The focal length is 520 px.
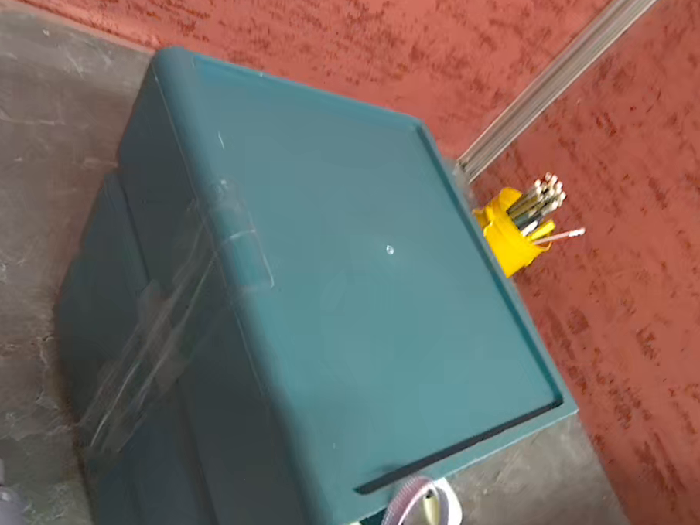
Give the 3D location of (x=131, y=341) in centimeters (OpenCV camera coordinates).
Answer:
(-10.9, 3.8, 26.2)

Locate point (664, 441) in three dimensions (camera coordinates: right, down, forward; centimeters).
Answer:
(43.8, 23.4, 69.7)

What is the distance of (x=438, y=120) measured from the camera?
0.891 metres

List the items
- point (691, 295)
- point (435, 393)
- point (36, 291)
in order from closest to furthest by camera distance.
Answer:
point (435, 393) → point (36, 291) → point (691, 295)

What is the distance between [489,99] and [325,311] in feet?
2.528

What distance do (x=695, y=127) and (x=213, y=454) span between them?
0.772 m

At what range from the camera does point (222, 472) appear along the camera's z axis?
20.0 cm

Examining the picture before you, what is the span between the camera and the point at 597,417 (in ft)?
2.533

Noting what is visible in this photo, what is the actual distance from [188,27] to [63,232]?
31.3cm

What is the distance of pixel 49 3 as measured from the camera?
21.86 inches

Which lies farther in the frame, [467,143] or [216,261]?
[467,143]

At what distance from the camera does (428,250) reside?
0.282 metres

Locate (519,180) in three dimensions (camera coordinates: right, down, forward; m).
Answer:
(0.301, -0.133, 0.926)

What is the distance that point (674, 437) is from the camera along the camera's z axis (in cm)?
68.9

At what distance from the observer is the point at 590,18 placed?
0.810 meters

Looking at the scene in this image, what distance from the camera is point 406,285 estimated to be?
0.833ft

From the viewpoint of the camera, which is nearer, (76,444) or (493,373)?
(493,373)

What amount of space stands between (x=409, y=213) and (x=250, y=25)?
45.6 centimetres

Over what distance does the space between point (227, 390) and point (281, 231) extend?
0.064 meters

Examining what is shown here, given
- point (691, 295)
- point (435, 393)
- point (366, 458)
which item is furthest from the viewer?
point (691, 295)

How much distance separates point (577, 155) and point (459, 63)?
0.237 m

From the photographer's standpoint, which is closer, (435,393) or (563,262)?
(435,393)

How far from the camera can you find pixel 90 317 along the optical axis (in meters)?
0.305
